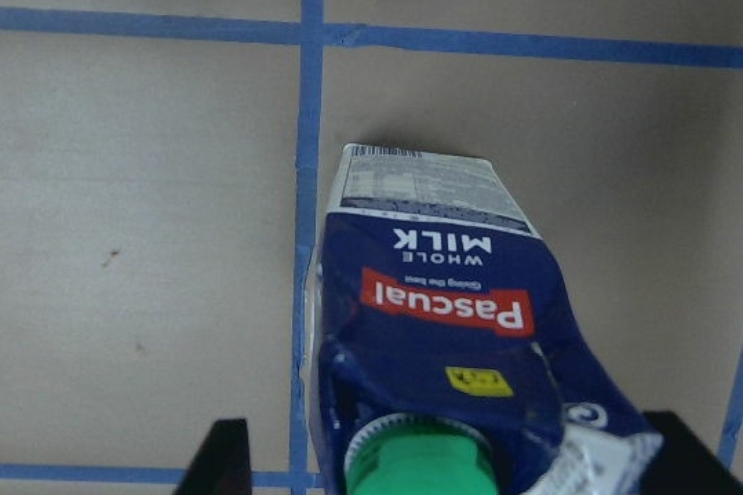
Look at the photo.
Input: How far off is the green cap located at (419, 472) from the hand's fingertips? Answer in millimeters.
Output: 36
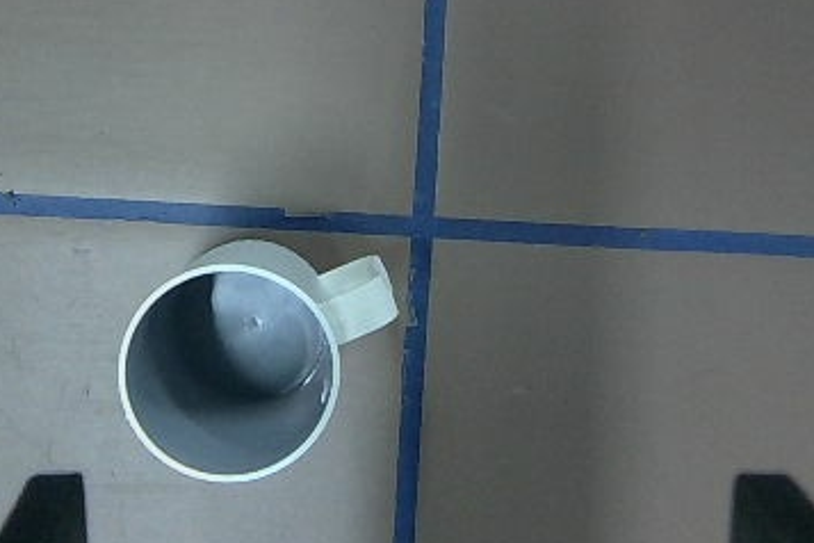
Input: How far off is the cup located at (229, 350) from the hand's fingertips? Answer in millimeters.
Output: 342
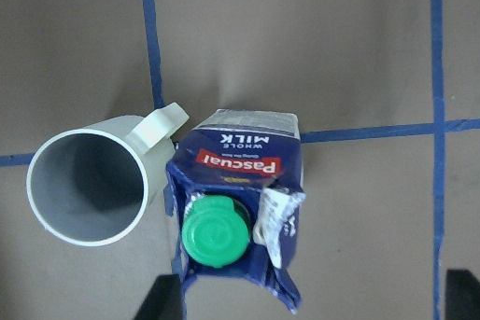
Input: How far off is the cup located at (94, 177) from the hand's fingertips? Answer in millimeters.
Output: 276
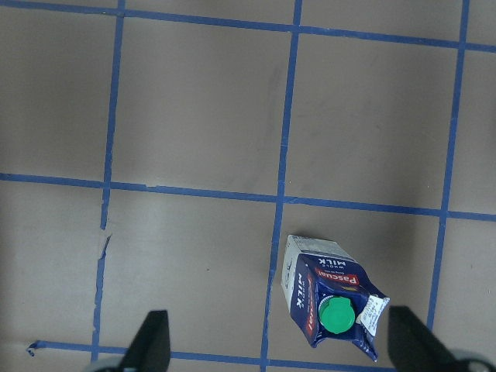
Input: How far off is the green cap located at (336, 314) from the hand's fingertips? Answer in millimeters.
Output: 187
